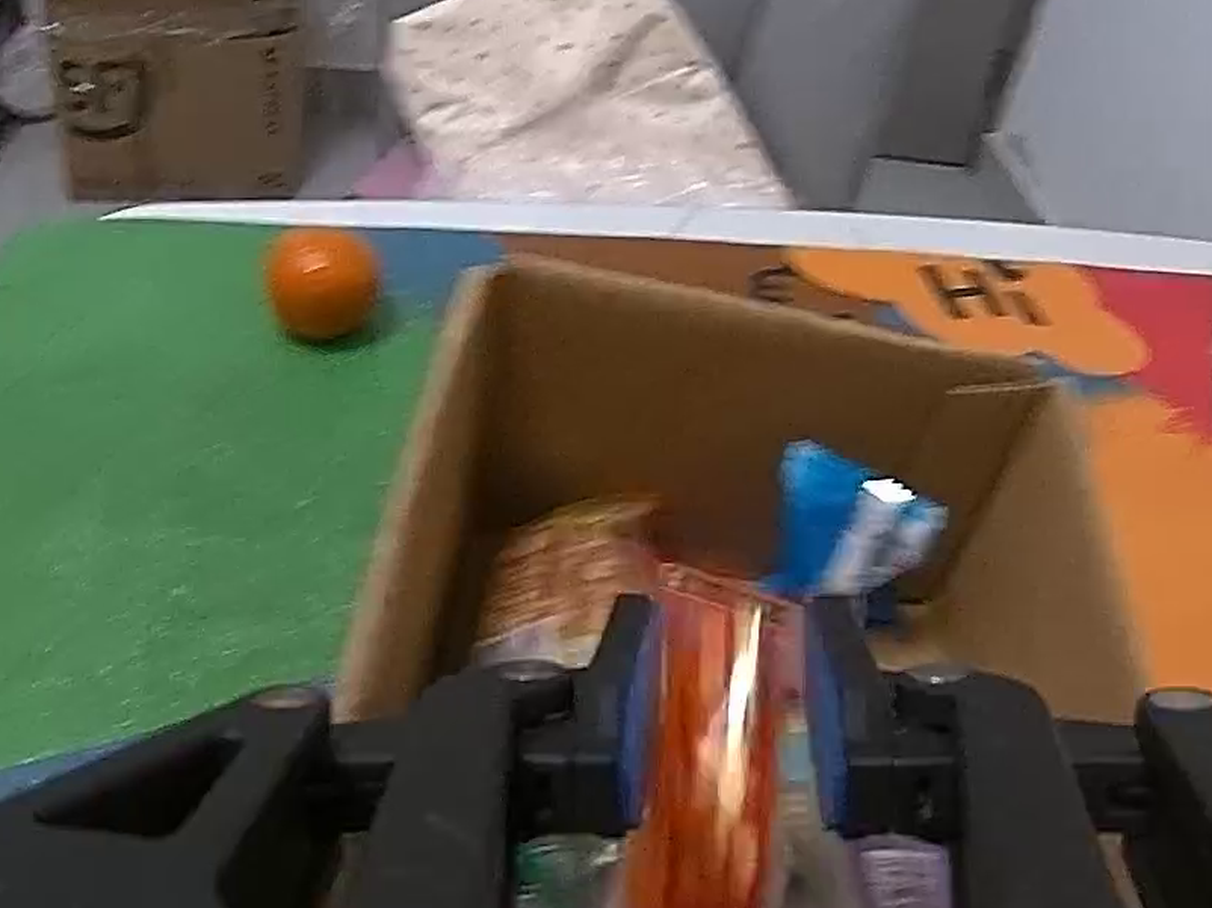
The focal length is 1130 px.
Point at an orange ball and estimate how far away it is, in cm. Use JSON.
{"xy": [322, 277], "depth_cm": 38.4}
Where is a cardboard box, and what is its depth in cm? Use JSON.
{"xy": [575, 378], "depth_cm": 29.3}
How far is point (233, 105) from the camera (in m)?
1.545
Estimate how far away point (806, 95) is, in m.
0.979
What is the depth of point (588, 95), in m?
0.927
